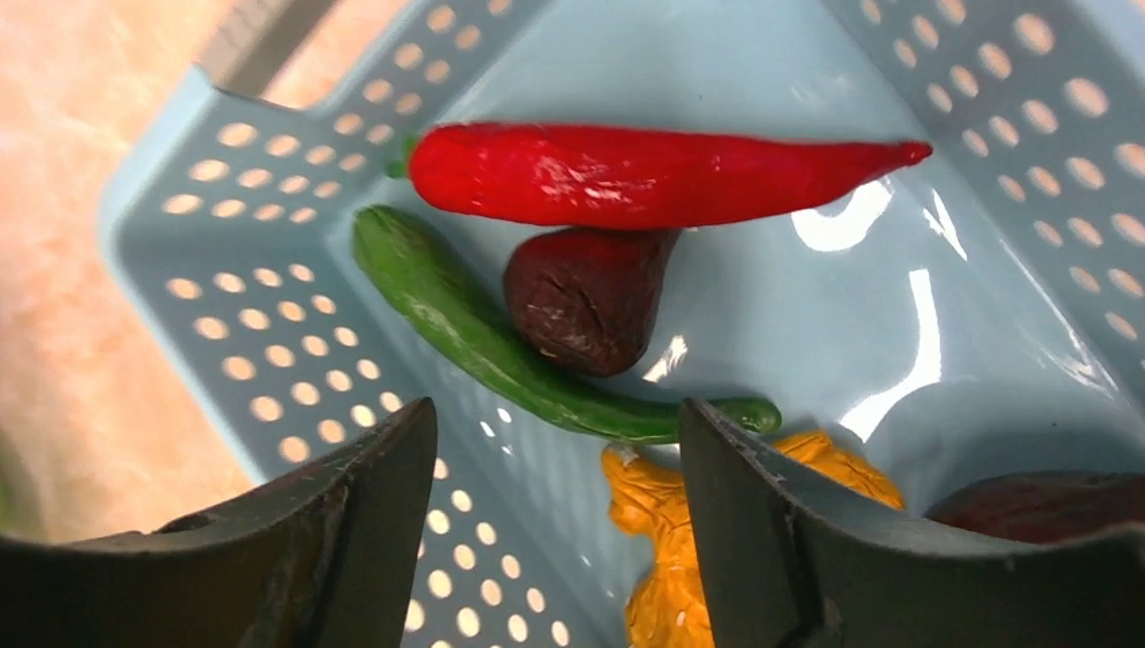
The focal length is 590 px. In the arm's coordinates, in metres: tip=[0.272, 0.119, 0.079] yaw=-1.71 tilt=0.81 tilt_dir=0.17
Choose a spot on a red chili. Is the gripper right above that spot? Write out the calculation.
Red chili: at (538, 174)
Where the gripper would land: (594, 381)
Error right in the image ≈ -0.013 m
Error up in the image ≈ 0.063 m
Image right, in the arm's axes = (cos(yaw), sin(yaw)) = (cos(-1.71), sin(-1.71)) = (-0.139, -0.990)
Image up, in the arm's axes = (-sin(yaw), cos(yaw)) = (0.990, -0.139)
Move = error right × image right + error up × image up = -0.013 × (-0.139, -0.990) + 0.063 × (0.990, -0.139) = (0.064, 0.004) m
Target = tip + move = (0.272, 0.119) + (0.064, 0.004) = (0.336, 0.123) m
Length of the move = √(0.064² + 0.004²) = 0.064 m
Lined up (within 0.02 m)? 0.064 ≥ 0.02, so no
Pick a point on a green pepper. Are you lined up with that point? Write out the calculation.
Green pepper: at (411, 263)
Where the gripper would land: (594, 381)
Error right in the image ≈ -0.065 m
Error up in the image ≈ 0.036 m
Image right, in the arm's axes = (cos(yaw), sin(yaw)) = (cos(-1.71), sin(-1.71)) = (-0.139, -0.990)
Image up, in the arm's axes = (-sin(yaw), cos(yaw)) = (0.990, -0.139)
Move = error right × image right + error up × image up = -0.065 × (-0.139, -0.990) + 0.036 × (0.990, -0.139) = (0.045, 0.059) m
Target = tip + move = (0.272, 0.119) + (0.045, 0.059) = (0.317, 0.178) m
Length of the move = √(0.045² + 0.059²) = 0.074 m
Lined up (within 0.02 m)? 0.074 ≥ 0.02, so no
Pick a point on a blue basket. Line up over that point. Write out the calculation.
Blue basket: at (928, 307)
Where the gripper would land: (594, 381)
Error right in the image ≈ 0.098 m
Error up in the image ≈ 0.025 m
Image right, in the arm's axes = (cos(yaw), sin(yaw)) = (cos(-1.71), sin(-1.71)) = (-0.139, -0.990)
Image up, in the arm's axes = (-sin(yaw), cos(yaw)) = (0.990, -0.139)
Move = error right × image right + error up × image up = 0.098 × (-0.139, -0.990) + 0.025 × (0.990, -0.139) = (0.011, -0.100) m
Target = tip + move = (0.272, 0.119) + (0.011, -0.100) = (0.283, 0.019) m
Length of the move = √(0.011² + (-0.100)²) = 0.101 m
Lined up already (within 0.02 m)? 0.101 ≥ 0.02, so no
